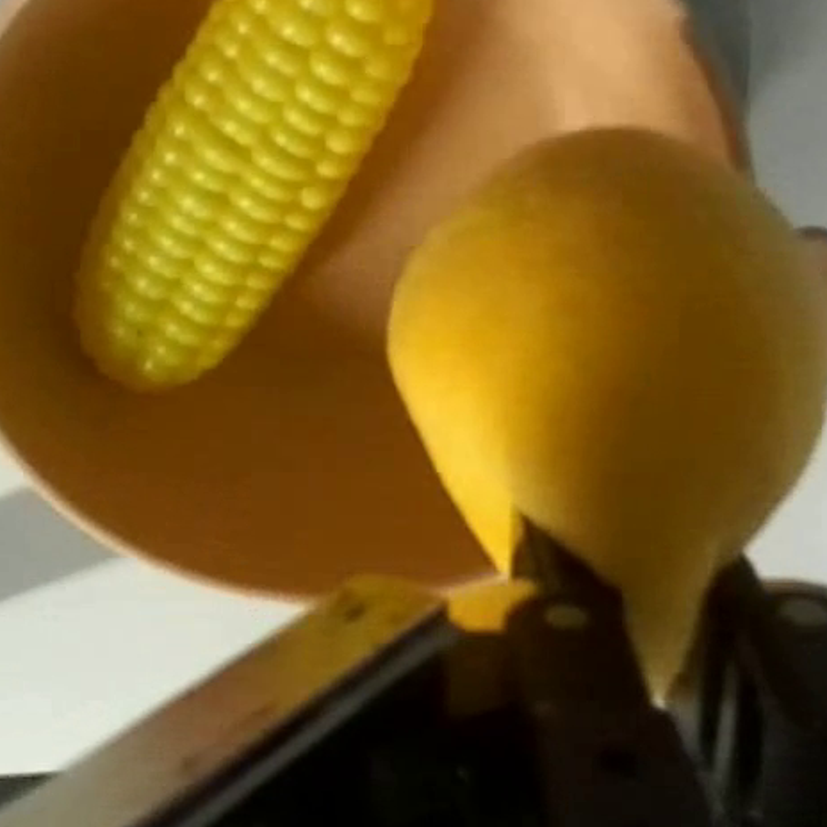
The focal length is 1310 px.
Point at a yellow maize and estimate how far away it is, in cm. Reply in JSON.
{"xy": [271, 106], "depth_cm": 19.3}
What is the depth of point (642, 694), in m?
0.109
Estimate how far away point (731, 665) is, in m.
0.133
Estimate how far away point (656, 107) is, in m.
0.200
